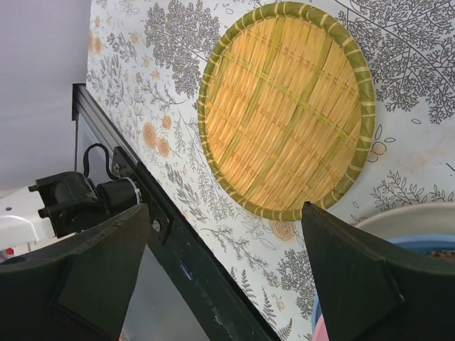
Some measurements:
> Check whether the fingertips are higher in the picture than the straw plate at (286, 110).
no
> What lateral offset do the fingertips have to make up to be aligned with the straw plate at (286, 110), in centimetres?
right: 5.1 cm
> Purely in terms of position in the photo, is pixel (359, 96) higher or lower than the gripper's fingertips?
higher
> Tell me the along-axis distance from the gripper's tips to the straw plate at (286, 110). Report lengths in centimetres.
around 11.2 cm
